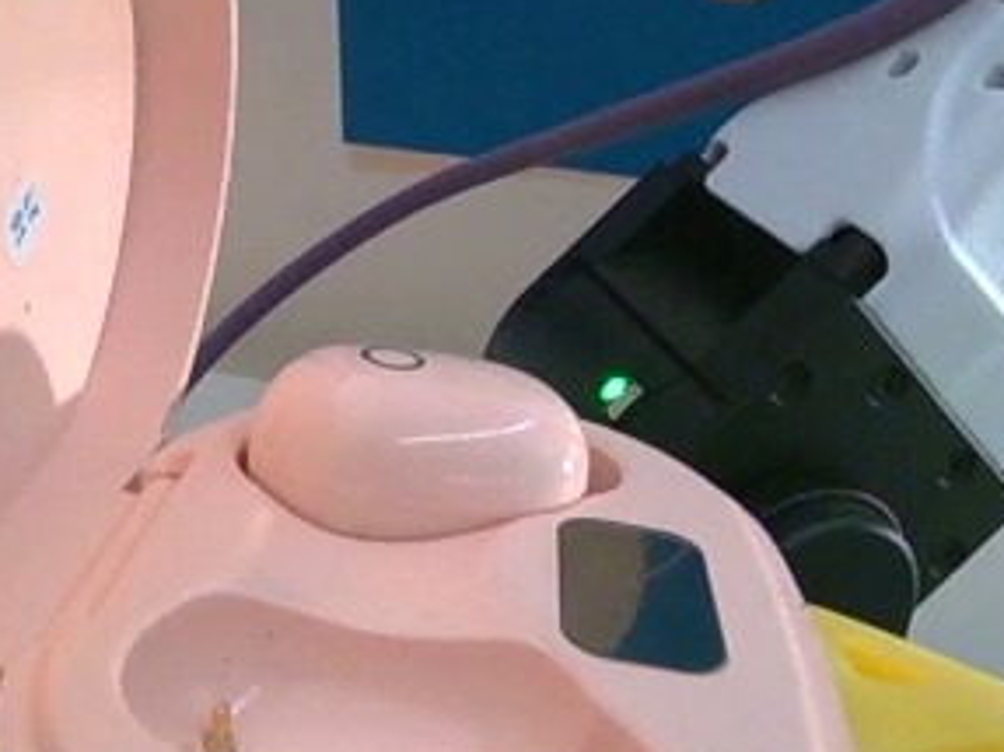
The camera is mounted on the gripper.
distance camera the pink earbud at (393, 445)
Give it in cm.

about 8.8cm

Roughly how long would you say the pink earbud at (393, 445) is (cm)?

about 2.3cm

